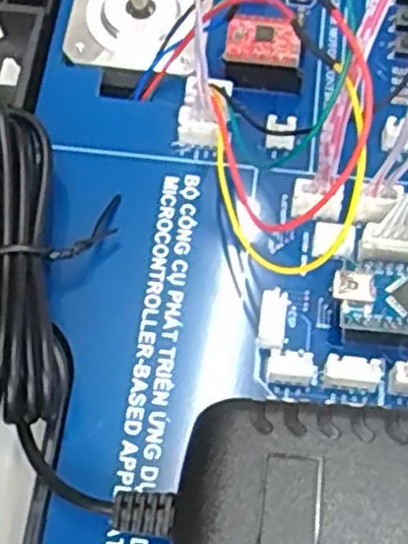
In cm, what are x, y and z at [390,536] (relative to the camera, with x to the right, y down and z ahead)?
(3.5, 5.0, 14.1)

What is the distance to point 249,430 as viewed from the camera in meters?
0.154

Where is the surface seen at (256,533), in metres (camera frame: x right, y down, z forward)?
(0.010, 0.050, 0.144)

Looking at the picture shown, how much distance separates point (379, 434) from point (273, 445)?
0.021 metres

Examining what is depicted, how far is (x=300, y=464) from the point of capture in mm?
149

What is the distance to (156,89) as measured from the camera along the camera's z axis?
23.5 centimetres

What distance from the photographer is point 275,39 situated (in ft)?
0.735

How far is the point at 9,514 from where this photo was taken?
0.218 meters

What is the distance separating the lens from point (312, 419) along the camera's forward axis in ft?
0.504

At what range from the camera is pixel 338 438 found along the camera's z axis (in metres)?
0.151

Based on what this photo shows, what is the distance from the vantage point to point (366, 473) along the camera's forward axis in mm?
147

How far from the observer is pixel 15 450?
0.737 feet

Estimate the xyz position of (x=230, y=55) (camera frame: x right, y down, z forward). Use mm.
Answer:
(8, -60, 224)
